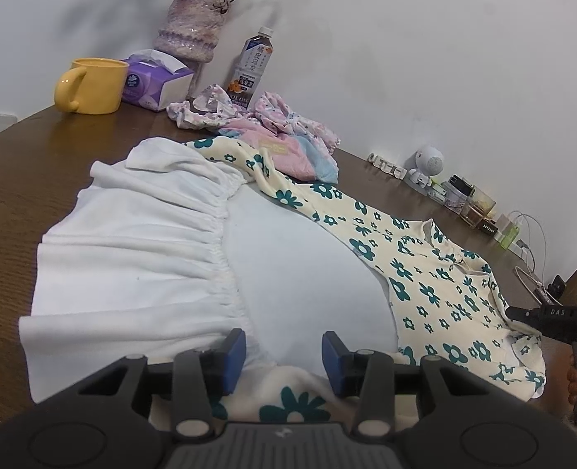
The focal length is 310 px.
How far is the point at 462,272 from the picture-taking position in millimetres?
407

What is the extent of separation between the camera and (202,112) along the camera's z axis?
53.0cm

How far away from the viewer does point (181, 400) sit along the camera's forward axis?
0.217 feet

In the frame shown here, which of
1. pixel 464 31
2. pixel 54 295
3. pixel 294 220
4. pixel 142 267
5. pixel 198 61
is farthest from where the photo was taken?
pixel 464 31

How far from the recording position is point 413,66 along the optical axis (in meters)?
0.670

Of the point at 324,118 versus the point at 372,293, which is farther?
the point at 324,118

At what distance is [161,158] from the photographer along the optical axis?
10.87 inches

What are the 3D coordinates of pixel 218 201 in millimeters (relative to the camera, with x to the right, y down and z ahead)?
(-62, -30, 270)

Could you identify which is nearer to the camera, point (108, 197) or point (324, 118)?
point (108, 197)

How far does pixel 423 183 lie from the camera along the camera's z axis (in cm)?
79.4

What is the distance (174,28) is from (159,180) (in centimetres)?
43.1

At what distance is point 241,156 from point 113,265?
0.655 feet

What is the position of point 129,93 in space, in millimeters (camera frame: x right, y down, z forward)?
(-265, -245, 435)

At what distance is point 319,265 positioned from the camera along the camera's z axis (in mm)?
266

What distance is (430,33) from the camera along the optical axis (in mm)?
615

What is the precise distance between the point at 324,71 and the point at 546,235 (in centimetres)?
115.0

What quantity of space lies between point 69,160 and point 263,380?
275 millimetres

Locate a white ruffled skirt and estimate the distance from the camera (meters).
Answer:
(132, 256), 0.173 meters
